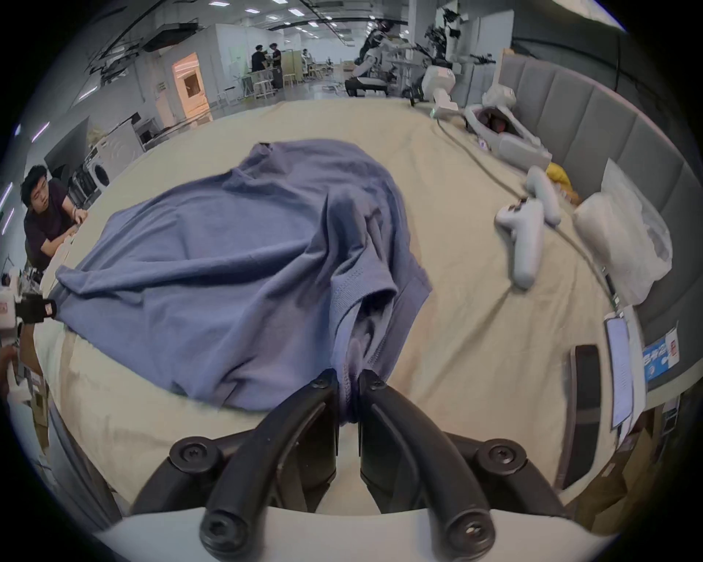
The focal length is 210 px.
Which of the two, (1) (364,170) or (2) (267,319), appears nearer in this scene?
(2) (267,319)

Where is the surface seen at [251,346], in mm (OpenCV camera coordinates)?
(-74, 48, 137)

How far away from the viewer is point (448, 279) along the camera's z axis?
173mm

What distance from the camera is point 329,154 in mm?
258

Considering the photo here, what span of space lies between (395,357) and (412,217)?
0.147 metres

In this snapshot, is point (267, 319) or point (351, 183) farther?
point (351, 183)

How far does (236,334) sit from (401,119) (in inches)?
22.51

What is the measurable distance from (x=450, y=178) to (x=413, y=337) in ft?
0.804

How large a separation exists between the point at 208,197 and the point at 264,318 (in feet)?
0.698

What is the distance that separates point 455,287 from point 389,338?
0.080 meters

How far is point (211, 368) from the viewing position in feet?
0.407

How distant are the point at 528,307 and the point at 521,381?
7.5cm

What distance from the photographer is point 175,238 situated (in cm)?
19.3

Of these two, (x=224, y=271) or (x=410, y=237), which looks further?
(x=410, y=237)

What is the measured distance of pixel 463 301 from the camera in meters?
0.163

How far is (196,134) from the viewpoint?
0.498 metres

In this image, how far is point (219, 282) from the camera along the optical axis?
16.7 centimetres

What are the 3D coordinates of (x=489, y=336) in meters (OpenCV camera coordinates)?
(0.115, 0.047, 0.146)

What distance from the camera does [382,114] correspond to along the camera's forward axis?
0.440 metres

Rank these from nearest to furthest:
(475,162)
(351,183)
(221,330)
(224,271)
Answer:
(221,330) < (224,271) < (351,183) < (475,162)

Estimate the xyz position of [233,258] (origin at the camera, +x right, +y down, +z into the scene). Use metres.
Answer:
(-0.105, -0.021, 0.165)

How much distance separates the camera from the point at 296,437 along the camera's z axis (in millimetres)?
56

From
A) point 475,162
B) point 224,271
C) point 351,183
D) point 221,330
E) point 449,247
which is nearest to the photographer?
point 221,330
